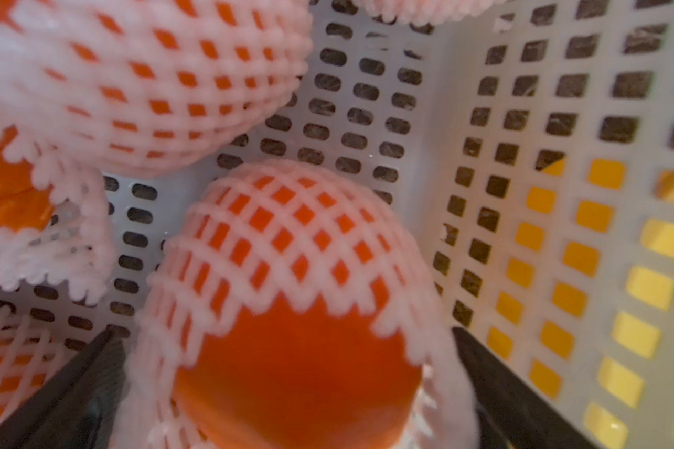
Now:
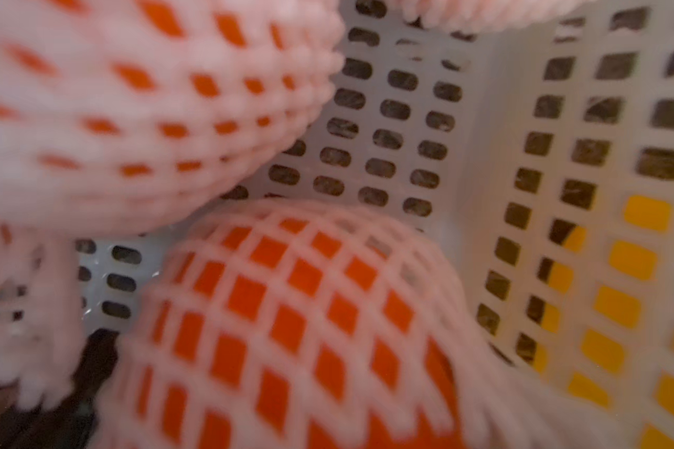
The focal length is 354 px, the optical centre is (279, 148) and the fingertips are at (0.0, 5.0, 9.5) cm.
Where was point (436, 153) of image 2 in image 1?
[402, 129]
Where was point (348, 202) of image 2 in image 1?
[327, 168]
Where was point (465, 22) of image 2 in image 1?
[413, 17]
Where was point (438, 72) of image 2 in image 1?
[402, 60]
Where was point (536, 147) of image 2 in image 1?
[479, 119]
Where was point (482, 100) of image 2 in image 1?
[439, 83]
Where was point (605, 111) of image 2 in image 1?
[526, 86]
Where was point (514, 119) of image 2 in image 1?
[463, 97]
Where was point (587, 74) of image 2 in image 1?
[514, 58]
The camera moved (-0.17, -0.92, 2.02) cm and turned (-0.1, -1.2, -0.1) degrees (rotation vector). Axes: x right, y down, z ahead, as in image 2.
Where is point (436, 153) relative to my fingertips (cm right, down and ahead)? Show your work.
Same point in image 1: (402, 129)
Lens distortion: small
With the camera's turn undone = (402, 129) rotated by (0.1, 1.2, 0.1) degrees = (410, 128)
Shift in x = 410 − 436 = -26 px
Pixels from centre = 410 − 279 = 131 px
Depth = (focal length × move right − pixels from centre × move ahead) / shift = (354 × (-0.17) − 131 × 2.02) / (-26) = (-60.18 − 264.62) / (-26) = -324.8 / (-26) = 12.5 cm
Right of the camera = (x − centre x) × depth / focal length = (436 − 279) × 12.5 / 354 = 5.5 cm
Down from the camera = (y − centre y) × depth / focal length = (153 − 148) × 12.5 / 354 = 0.2 cm
Offset = (right, down, depth) − fingertips = (5.5, 0.2, 12.5) − (0.0, 5.0, 9.5) = (5.5, -4.8, 3.0) cm
Between the fingers? no
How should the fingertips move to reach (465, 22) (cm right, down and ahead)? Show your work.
Same point in image 1: (413, 17)
Lens distortion: small
With the camera's turn undone = (413, 17) rotated by (0.1, 1.2, 0.1) degrees = (422, 15)
Shift in x = 422 − 465 = -43 px
Pixels from centre = 422 − 279 = 143 px
Depth = (focal length × move right − pixels from centre × move ahead) / shift = (354 × (-0.17) − 143 × 2.02) / (-43) = (-60.18 − 288.86) / (-43) = -349.04 / (-43) = 8.1 cm
Right of the camera ≈ 4.3 cm
Down from the camera ≈ -2.7 cm
Offset = (right, down, depth) − fingertips = (4.3, -2.7, 8.1) − (0.0, 5.0, 9.5) = (4.3, -7.7, -1.4) cm
Between the fingers? no
